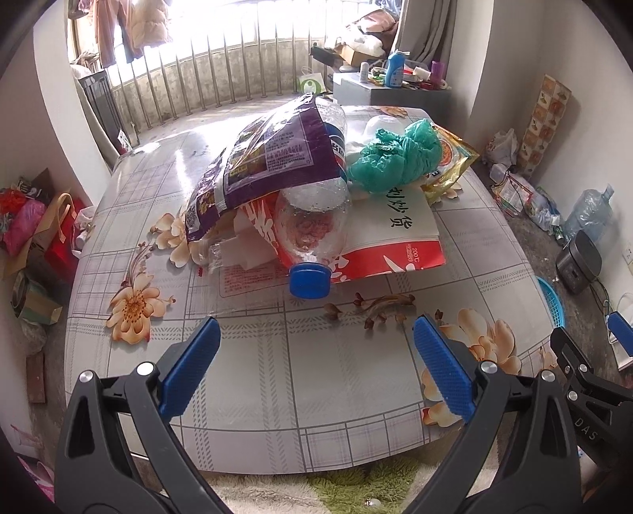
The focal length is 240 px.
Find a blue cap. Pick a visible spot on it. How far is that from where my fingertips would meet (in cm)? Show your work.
Where the fingertips would meet: at (318, 314), depth ~ 13.1 cm
Blue cap: at (309, 280), depth ~ 17.4 cm
Forward = object depth - fingertip depth = 17.4 - 13.1 = 4.3 cm
Right of the fingertips ~ -0.6 cm
Down from the fingertips ~ -1.4 cm
Total distance = sqrt(forward**2 + right**2 + down**2) = sqrt(4.3**2 + (-0.6)**2 + (-1.4)**2) = 4.6 cm
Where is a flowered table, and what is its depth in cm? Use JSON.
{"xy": [317, 376], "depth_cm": 17.1}
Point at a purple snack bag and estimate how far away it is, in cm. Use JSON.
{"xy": [269, 158], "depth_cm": 18.2}
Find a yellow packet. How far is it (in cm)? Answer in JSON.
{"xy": [451, 158], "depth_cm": 26.3}
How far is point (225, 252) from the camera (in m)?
0.218
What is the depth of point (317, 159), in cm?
17.8
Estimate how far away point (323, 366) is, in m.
0.176
